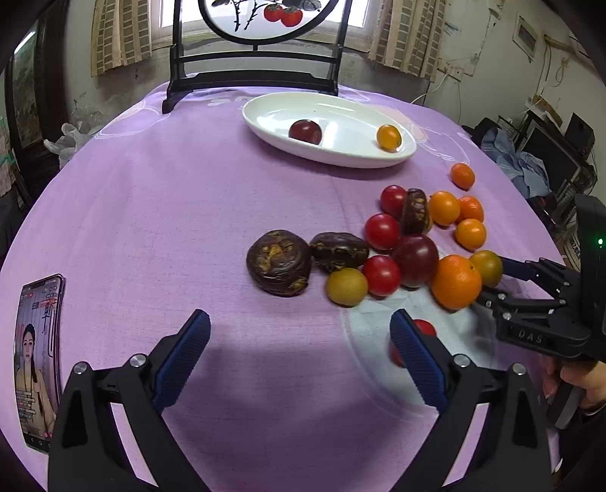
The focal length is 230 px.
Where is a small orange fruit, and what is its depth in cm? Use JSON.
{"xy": [389, 137], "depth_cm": 28.5}
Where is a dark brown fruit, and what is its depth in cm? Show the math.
Pixel: (279, 262)
Edge pixels: (246, 256), (310, 269)
Apparent size = sqrt((310 - 246)^2 + (269 - 256)^2) = 65 px
Actual size ≈ 4.3 cm
Distance from the camera = focal length * actual size / apparent size = 230 * 4.3 / 65 = 15.2 cm
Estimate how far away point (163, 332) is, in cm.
12.4
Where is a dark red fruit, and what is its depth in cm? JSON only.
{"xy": [305, 131], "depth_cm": 23.5}
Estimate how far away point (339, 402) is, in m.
0.114
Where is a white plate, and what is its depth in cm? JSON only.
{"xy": [341, 155], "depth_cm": 21.8}
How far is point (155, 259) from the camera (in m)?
0.153
